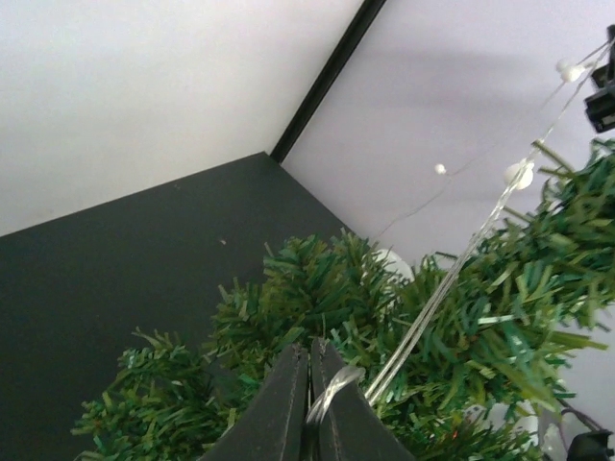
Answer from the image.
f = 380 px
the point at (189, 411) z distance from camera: 20.3 cm
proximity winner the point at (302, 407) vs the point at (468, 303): the point at (302, 407)
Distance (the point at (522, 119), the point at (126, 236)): 70.1 cm
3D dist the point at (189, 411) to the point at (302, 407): 16.3 cm
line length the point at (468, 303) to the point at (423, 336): 2.1 cm
